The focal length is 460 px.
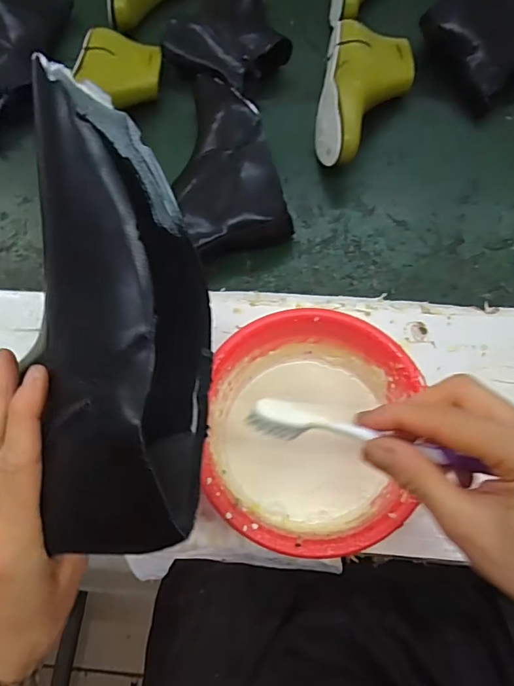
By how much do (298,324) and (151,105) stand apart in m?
0.45

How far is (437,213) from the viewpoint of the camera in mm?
560

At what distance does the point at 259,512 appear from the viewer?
14.88 inches

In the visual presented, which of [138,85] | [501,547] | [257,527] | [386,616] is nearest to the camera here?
[501,547]

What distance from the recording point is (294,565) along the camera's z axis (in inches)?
16.41

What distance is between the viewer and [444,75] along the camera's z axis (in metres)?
0.61

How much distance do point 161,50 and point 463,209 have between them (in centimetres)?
46.6

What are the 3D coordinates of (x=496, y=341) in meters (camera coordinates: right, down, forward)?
(0.237, -0.002, 0.462)

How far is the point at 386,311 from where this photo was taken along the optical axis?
0.47m

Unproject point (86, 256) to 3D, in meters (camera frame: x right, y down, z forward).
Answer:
(-0.088, -0.045, 0.241)

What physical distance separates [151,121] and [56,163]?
1.600ft

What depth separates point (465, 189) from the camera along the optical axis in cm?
56.6

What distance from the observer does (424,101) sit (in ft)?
2.08

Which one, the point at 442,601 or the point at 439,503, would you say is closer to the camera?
the point at 439,503

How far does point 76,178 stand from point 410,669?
0.45 meters

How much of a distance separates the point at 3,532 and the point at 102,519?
4.7 cm

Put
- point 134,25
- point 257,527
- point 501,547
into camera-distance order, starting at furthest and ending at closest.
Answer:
point 134,25, point 257,527, point 501,547

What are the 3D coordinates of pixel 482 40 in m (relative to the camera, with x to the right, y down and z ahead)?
(0.286, -0.383, 0.590)

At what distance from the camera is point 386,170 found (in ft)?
1.89

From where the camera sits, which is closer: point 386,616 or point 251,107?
point 386,616

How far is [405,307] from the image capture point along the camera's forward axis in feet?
1.59

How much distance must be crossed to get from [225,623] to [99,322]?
0.34 m

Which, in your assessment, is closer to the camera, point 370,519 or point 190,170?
point 370,519
